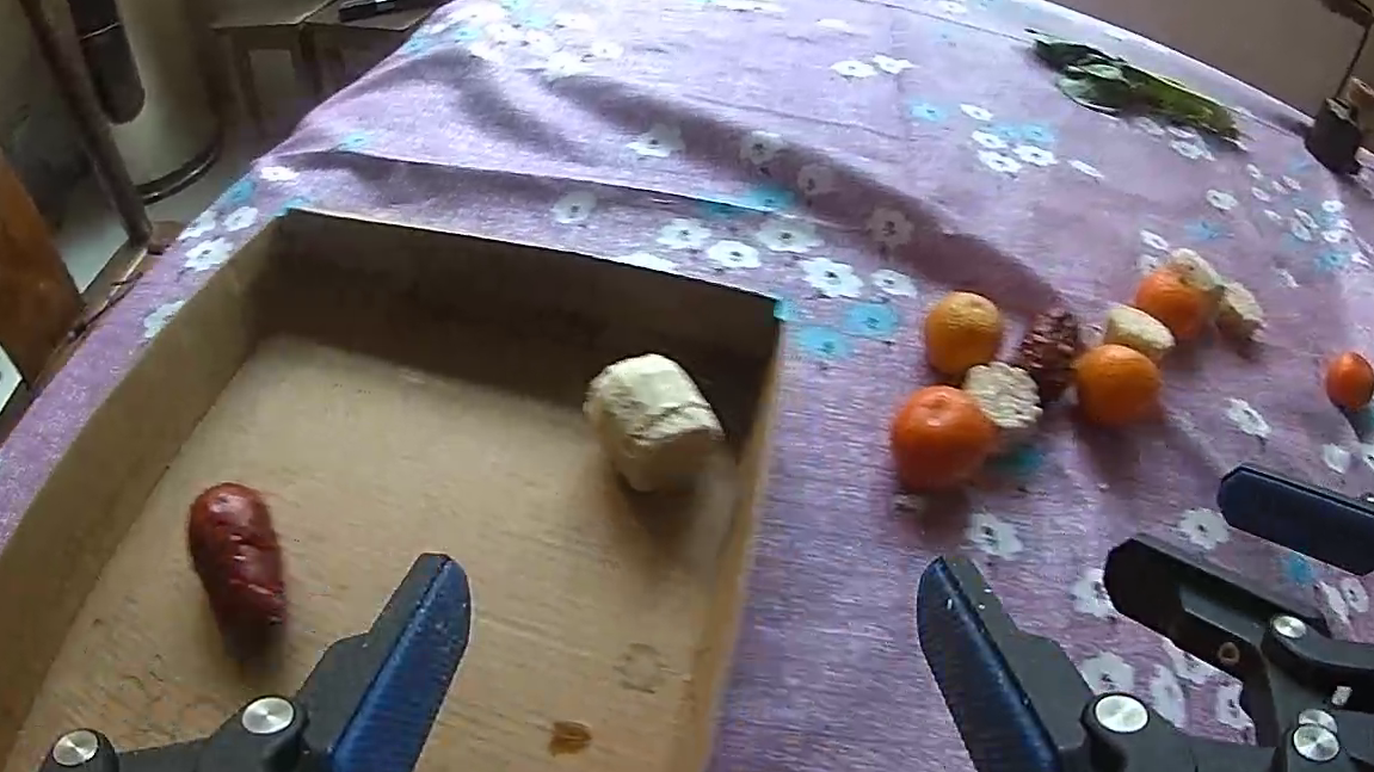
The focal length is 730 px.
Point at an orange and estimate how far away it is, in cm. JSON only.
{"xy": [938, 432], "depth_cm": 22.6}
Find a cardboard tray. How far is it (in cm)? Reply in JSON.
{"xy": [388, 378], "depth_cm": 24.8}
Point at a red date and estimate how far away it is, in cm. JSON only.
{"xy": [229, 524], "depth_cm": 16.9}
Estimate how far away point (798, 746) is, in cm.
18.1
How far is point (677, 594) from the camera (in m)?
0.206
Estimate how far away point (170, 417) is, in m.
0.212
